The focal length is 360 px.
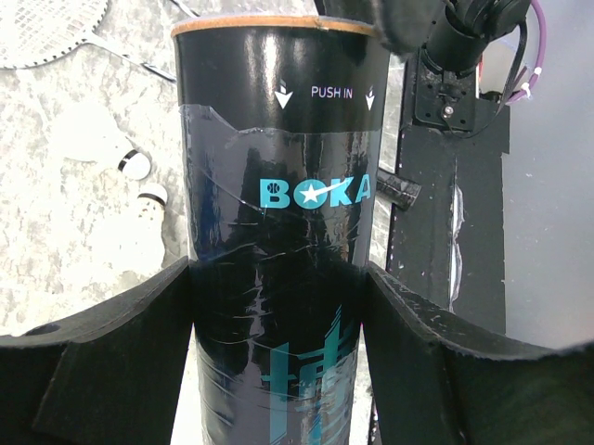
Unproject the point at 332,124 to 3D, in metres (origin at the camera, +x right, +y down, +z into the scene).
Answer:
(0.010, -0.026, 0.094)

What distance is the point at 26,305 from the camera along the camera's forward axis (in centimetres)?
32.9

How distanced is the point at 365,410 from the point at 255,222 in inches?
11.09

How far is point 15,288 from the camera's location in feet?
1.093

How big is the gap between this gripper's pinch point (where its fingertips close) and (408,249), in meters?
0.245

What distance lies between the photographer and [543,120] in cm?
42.1

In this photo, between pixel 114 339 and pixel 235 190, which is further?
pixel 235 190

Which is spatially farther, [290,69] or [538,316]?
[538,316]

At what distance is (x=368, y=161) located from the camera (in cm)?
10.7

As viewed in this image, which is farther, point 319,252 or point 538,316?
point 538,316

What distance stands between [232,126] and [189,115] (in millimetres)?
17

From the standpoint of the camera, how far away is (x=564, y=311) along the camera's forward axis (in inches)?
13.79

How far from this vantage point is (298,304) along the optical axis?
0.106 metres

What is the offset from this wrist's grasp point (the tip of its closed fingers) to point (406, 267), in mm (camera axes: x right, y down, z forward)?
(115, 24, 209)

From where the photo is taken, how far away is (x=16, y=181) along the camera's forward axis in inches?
14.43

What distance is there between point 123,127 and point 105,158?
0.050 metres

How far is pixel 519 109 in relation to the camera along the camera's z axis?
0.425 metres

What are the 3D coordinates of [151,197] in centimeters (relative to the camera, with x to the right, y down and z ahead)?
(-13.5, -2.5, 34.0)

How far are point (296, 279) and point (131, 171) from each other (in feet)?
1.011

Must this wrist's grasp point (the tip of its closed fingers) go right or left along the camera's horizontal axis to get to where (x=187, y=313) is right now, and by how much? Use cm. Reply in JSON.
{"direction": "left", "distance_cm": 3.2}

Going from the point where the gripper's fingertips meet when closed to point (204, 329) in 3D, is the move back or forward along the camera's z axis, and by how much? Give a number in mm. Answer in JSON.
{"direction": "back", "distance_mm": 30}

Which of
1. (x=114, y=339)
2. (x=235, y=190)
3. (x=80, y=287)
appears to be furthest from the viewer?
(x=80, y=287)

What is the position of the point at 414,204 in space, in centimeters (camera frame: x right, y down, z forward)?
(12.4, -2.1, 37.9)

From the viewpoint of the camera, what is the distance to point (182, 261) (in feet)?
0.450

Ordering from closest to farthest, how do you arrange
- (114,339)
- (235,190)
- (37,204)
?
(114,339)
(235,190)
(37,204)

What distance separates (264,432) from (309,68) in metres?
0.110

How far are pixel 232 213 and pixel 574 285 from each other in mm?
399
